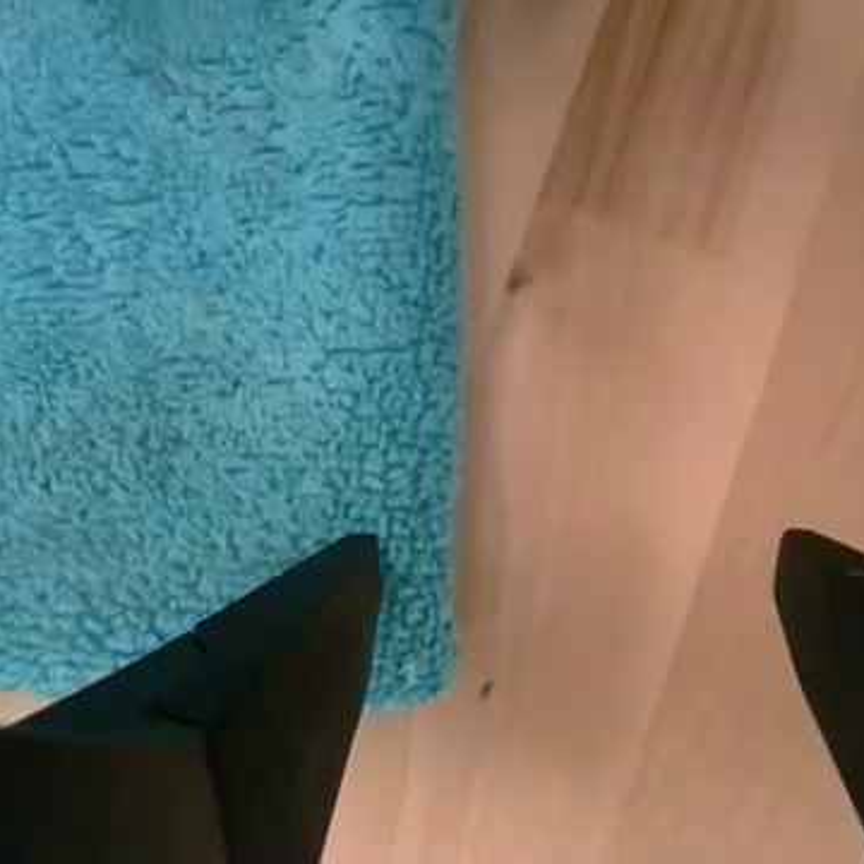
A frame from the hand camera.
According to the wrist camera, the blue towel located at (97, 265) sits relative to the claw's center line at 1.5 inches up.
The TCP must translate sideways to align with the blue towel, by 3.0 inches left.
The range from the camera to the blue towel is 5.0 inches.
